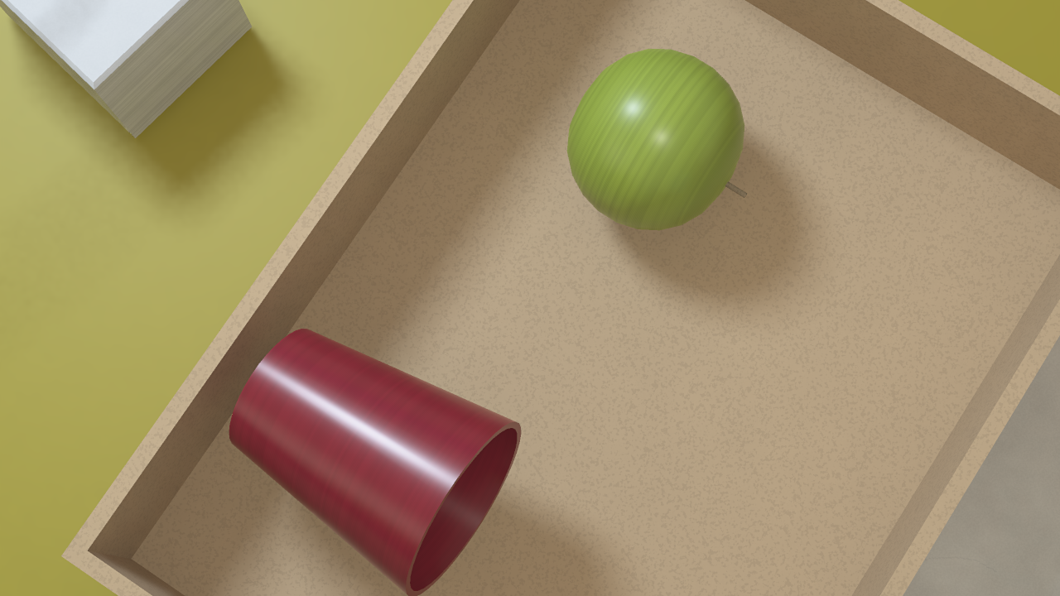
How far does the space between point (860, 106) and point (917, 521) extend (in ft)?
0.69

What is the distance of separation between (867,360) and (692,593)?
0.14m

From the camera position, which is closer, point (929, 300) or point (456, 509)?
point (456, 509)

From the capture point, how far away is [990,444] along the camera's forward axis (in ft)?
2.25

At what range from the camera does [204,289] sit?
782 mm

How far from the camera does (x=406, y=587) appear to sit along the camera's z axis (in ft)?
2.18

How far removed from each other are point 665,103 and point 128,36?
9.44 inches

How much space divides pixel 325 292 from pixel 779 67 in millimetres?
245

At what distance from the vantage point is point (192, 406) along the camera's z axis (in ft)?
2.29

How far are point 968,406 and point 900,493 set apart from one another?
0.168ft

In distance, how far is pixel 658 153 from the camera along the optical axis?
2.317 feet

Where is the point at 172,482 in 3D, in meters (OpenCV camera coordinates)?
(-0.162, 0.083, 0.740)

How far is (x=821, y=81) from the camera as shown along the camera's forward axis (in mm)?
794

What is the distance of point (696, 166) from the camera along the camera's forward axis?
711 mm

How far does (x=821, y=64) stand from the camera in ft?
2.61

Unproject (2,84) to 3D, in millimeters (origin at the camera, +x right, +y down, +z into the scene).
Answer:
(-259, -105, 805)

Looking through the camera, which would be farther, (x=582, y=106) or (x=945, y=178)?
(x=945, y=178)

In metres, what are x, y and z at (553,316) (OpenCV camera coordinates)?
(0.011, 0.009, 0.772)

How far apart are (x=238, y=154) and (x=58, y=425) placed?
155mm

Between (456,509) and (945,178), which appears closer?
(456,509)

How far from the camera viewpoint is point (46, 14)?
73.1 cm
